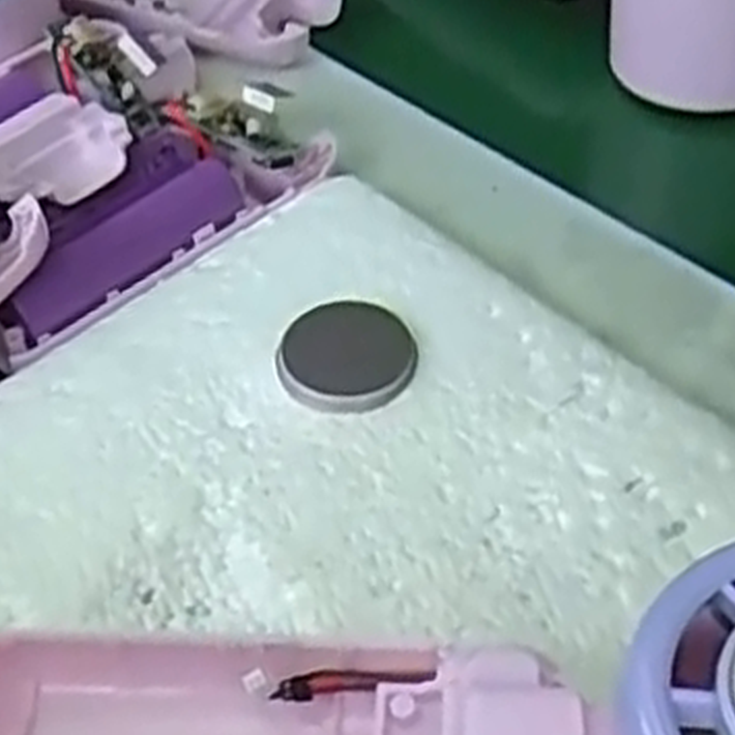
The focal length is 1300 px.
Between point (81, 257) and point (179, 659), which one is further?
point (81, 257)

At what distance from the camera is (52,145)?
0.324m

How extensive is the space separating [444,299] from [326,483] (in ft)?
0.182

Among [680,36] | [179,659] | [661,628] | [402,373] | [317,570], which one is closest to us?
[661,628]

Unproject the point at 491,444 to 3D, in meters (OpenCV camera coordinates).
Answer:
(0.026, 0.016, 0.273)

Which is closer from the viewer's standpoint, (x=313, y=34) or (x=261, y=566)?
(x=261, y=566)

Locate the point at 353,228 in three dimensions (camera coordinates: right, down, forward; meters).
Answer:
(-0.004, -0.033, 0.314)

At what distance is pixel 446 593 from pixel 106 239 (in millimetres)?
124

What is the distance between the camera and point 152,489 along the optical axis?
266mm

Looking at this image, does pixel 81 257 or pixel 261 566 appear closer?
pixel 261 566

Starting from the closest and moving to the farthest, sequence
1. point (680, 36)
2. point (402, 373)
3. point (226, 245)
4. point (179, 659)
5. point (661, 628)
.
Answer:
point (661, 628)
point (179, 659)
point (402, 373)
point (226, 245)
point (680, 36)

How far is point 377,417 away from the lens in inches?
10.95

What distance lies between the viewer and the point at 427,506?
263mm

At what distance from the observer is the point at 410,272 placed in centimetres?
30.2

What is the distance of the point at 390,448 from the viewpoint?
0.895 ft

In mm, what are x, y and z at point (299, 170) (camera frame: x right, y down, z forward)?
(-18, -50, 333)

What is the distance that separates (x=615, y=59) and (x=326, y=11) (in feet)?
0.282

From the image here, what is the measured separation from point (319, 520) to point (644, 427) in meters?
0.071

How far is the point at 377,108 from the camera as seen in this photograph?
1.208ft

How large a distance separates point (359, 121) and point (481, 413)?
0.386 feet

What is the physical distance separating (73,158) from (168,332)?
0.196 feet

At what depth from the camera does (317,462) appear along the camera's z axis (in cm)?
27.2

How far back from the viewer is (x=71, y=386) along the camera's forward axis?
0.289 metres
